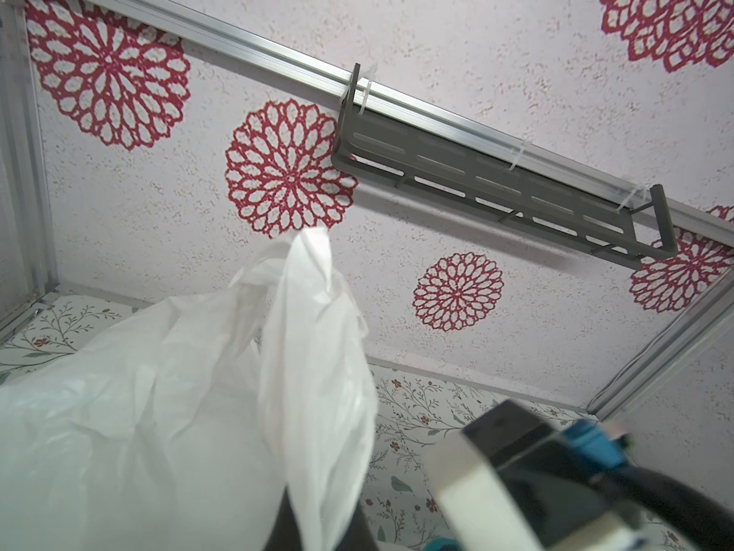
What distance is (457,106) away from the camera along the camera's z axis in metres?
0.460

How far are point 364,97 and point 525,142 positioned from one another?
240 millimetres

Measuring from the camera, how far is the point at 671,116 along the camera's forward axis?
513 mm

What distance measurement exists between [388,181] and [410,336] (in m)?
0.361

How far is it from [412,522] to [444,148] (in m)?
0.467

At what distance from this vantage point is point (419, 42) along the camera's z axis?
1.357 feet

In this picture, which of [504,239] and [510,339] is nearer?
[504,239]

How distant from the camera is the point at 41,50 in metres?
0.341

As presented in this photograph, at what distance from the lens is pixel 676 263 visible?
0.653 meters

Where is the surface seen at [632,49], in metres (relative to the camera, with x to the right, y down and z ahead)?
(0.342, -0.276, 0.461)

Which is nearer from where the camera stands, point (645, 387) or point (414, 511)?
point (414, 511)

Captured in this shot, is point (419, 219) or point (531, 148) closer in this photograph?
point (531, 148)

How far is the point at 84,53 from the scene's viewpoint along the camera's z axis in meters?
0.352

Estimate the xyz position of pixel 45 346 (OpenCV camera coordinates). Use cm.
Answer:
(-45.4, 9.5, 37.2)

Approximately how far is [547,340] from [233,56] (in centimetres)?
75.0

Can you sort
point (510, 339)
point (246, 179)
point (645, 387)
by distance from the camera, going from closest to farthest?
1. point (246, 179)
2. point (510, 339)
3. point (645, 387)

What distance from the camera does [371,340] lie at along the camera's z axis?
0.657m

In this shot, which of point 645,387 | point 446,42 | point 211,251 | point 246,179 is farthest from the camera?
point 645,387

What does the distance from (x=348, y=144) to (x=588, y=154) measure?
396 millimetres

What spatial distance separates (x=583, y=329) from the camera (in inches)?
27.95

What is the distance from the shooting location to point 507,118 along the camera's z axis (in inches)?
18.88

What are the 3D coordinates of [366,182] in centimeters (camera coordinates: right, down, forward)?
(-0.6, -13.9, 49.8)

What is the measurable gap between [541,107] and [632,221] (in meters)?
0.225
